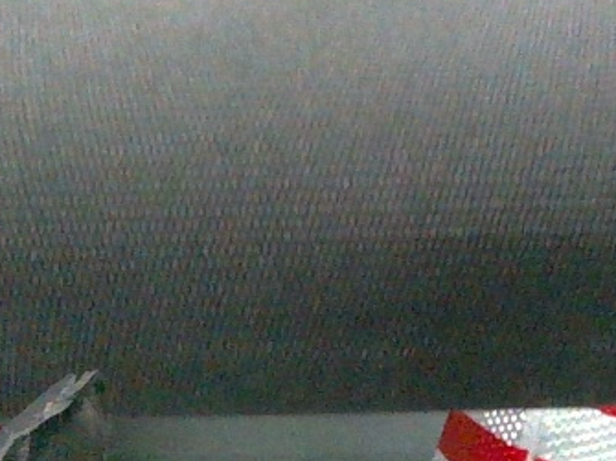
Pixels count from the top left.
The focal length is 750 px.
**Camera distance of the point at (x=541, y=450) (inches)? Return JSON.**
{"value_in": 22.0}

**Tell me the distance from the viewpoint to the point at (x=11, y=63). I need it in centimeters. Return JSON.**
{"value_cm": 17.7}

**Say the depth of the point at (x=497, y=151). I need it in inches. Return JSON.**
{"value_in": 5.6}

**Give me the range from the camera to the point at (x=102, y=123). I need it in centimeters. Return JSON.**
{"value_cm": 15.2}

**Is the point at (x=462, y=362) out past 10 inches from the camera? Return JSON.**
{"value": false}

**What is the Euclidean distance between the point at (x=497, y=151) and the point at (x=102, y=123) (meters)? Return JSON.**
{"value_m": 0.079}

